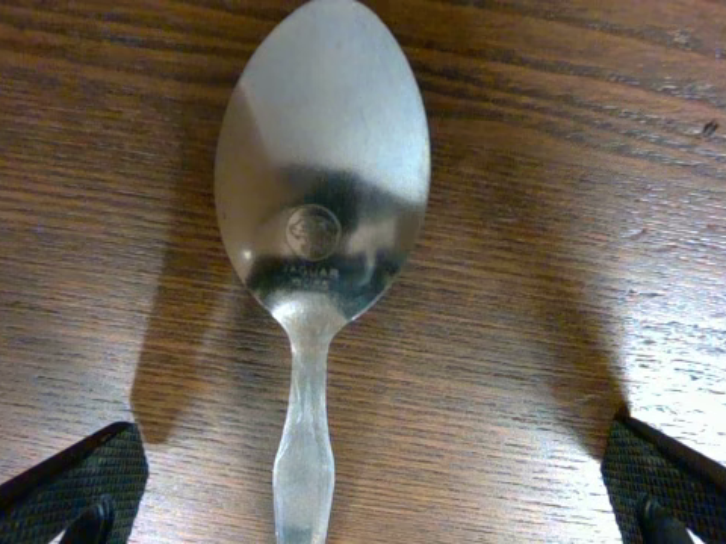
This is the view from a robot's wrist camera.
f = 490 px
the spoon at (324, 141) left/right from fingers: left: 6 millimeters
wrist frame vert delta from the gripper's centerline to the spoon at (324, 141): up: 60 millimeters
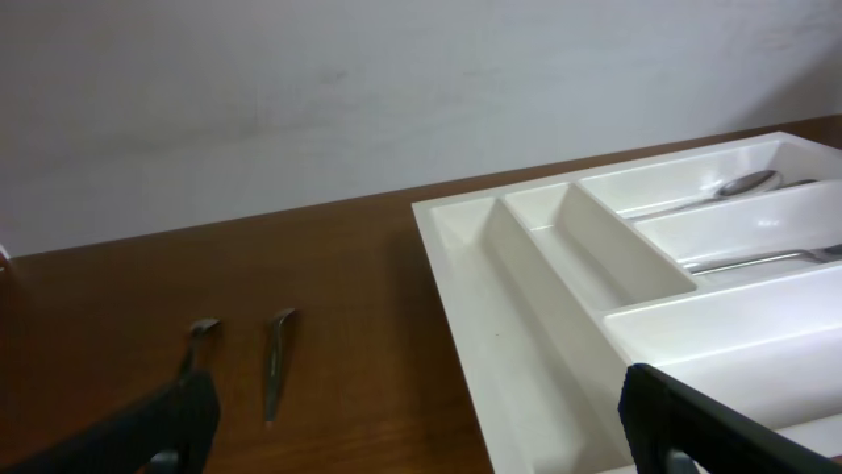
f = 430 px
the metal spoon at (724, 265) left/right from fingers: right: 267 millimeters
